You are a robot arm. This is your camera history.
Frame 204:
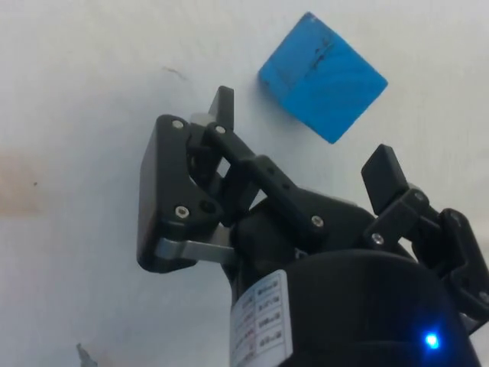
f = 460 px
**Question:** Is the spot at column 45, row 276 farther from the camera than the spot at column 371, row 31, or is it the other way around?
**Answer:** The spot at column 45, row 276.

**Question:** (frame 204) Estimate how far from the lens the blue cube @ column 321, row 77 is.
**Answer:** 25.9 cm.

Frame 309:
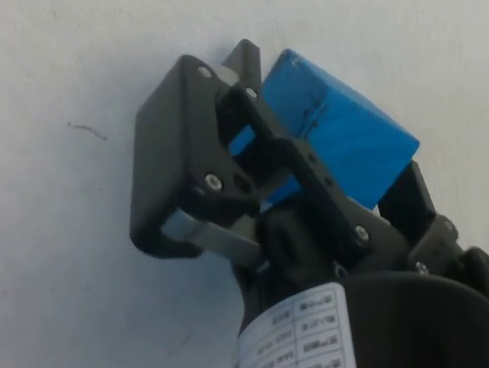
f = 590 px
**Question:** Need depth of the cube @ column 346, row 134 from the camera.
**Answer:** 20.8 cm.

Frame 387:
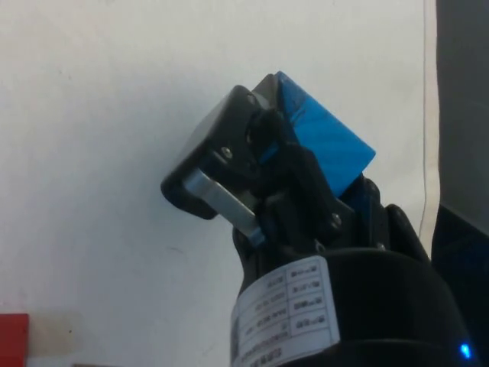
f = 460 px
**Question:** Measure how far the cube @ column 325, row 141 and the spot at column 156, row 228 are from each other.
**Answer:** 23.4 cm.

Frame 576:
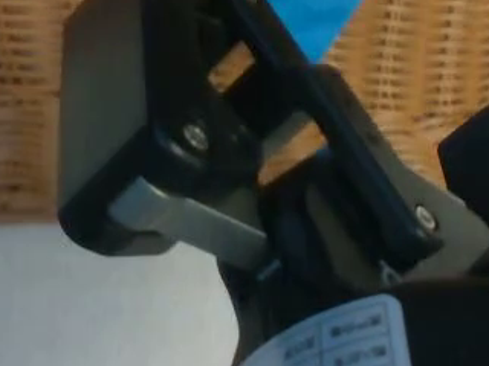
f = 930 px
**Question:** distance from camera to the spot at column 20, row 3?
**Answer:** 34.2 cm.

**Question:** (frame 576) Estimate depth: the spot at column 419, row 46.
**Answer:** 37.4 cm.

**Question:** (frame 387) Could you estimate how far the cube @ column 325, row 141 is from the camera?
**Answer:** 21.1 cm.

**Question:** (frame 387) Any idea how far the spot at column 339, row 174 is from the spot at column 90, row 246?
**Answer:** 25.9 cm.

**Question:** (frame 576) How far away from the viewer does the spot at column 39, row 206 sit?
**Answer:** 32.1 cm.

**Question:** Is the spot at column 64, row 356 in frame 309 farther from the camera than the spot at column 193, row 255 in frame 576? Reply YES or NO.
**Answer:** NO.

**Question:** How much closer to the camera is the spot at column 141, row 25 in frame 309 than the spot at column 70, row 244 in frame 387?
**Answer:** 16.3 cm.

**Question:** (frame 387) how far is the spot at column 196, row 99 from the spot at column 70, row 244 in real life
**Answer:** 15.9 cm.

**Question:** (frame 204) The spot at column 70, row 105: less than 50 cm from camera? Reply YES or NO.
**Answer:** YES.

